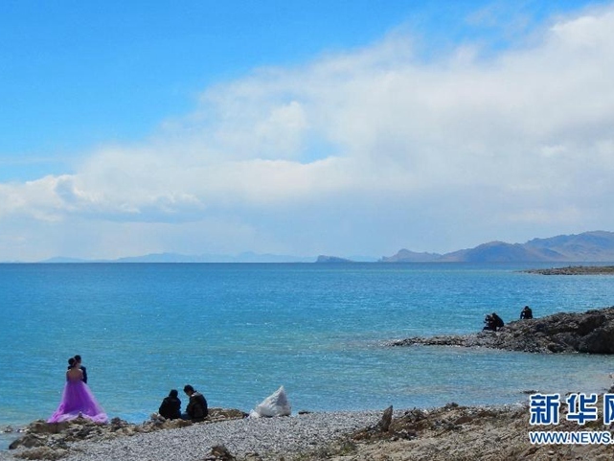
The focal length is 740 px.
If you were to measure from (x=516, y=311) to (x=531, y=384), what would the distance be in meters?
40.0

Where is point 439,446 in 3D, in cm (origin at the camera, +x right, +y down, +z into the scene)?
(210, 343, 1175)

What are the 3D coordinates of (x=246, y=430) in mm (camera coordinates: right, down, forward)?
(-1354, 4491, 16456)

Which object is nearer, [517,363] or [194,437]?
[194,437]

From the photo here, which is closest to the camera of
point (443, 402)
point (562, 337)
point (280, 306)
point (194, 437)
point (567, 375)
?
point (194, 437)

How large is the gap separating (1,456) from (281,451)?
6.93m

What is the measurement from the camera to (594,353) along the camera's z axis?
34962mm

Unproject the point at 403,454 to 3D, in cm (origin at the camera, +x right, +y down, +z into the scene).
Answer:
(154, 357, 1174)

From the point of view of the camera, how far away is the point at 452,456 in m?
11.1

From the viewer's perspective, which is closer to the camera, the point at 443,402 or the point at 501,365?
the point at 443,402

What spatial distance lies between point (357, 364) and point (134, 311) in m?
45.1

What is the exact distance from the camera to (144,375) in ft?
105

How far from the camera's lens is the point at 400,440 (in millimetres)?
13373

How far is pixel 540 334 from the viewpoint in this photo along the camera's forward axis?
1478 inches

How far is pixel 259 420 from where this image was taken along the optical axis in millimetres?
18257

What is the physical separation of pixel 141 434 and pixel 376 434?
641cm

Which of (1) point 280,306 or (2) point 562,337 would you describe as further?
(1) point 280,306

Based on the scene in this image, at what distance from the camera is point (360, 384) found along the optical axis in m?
27.5

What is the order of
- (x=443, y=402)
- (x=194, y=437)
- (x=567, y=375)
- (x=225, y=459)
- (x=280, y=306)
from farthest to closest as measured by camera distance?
(x=280, y=306) → (x=567, y=375) → (x=443, y=402) → (x=194, y=437) → (x=225, y=459)

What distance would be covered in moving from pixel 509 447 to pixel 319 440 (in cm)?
534

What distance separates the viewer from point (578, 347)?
3551cm

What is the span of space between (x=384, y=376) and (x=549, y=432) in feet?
62.6

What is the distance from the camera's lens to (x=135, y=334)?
50.0 meters
